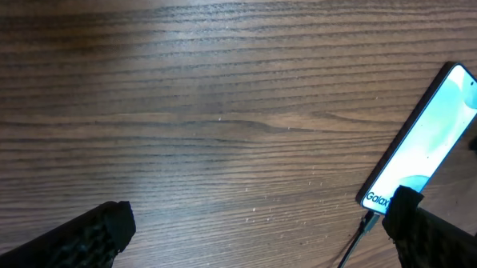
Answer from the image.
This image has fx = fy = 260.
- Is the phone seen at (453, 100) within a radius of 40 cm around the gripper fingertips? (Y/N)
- Y
